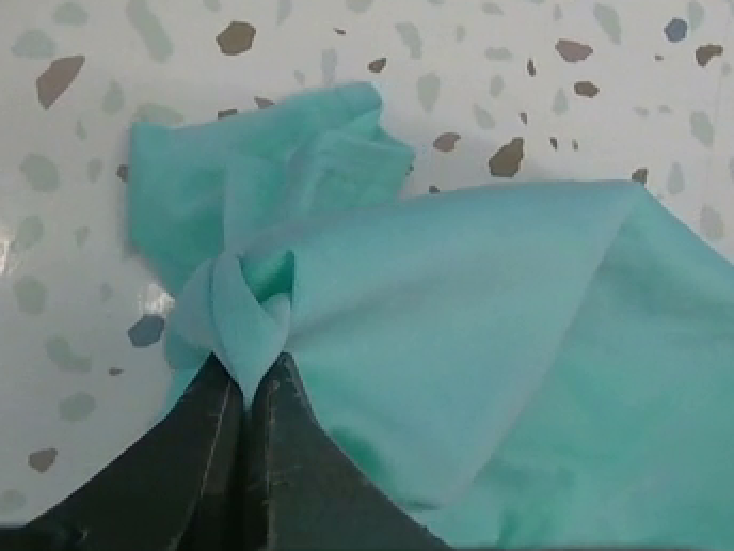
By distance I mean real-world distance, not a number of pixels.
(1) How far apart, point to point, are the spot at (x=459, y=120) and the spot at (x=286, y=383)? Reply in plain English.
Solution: Straight-line distance, the spot at (x=459, y=120) to the spot at (x=286, y=383): 29.3 cm.
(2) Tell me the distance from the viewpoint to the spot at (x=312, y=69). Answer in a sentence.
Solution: The spot at (x=312, y=69) appears at a camera distance of 37.5 cm.
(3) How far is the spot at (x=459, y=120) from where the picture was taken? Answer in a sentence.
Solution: Measured from the camera, the spot at (x=459, y=120) is 39.7 cm away.
